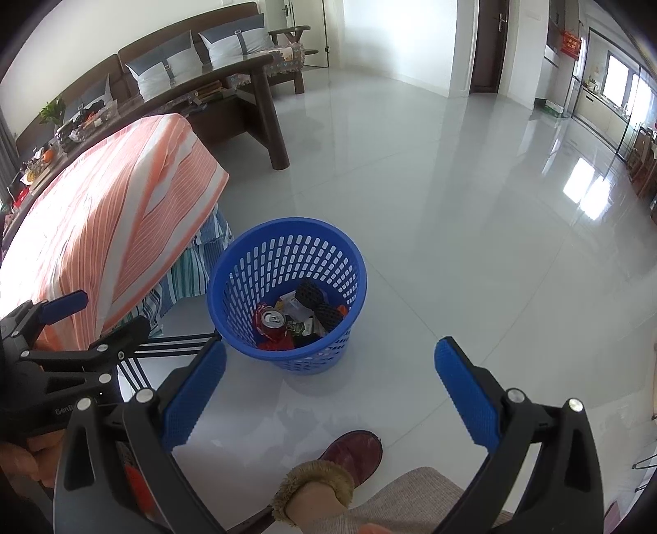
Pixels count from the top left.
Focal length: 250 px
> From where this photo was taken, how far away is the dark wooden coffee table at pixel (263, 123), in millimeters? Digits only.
810
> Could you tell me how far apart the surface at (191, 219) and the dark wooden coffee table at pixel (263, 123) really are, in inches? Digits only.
23.9
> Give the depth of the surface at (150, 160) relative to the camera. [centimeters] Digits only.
25.4
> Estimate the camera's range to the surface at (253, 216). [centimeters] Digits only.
81.9
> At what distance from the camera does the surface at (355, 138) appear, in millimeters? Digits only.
1110
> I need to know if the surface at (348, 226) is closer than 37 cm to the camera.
no
